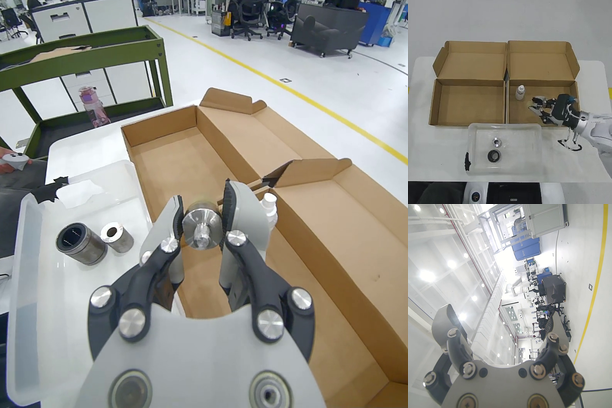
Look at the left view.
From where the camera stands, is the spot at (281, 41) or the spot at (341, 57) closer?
spot at (341, 57)
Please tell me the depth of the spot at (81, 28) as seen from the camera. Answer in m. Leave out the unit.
1.25
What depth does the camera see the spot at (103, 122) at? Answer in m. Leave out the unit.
0.83
